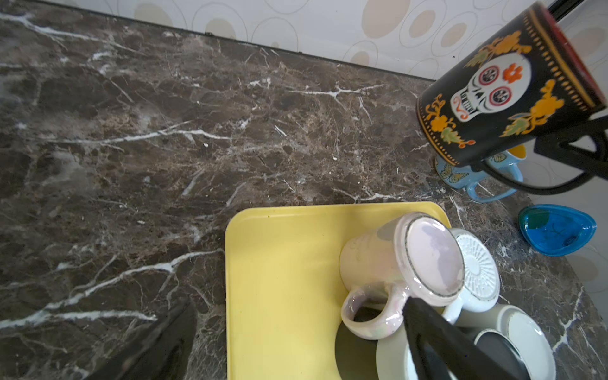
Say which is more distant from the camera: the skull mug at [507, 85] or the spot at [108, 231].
Probably the spot at [108, 231].
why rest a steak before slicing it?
Resting helps the meat hold on to its juices when you cut it.
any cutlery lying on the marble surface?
no, none visible
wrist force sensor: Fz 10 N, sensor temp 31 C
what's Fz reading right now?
10 N
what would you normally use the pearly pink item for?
drinking hot drinks
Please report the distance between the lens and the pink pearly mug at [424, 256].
Approximately 20.0 cm.
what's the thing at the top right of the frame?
It's a black mug decorated with a white skull and orange flowers.
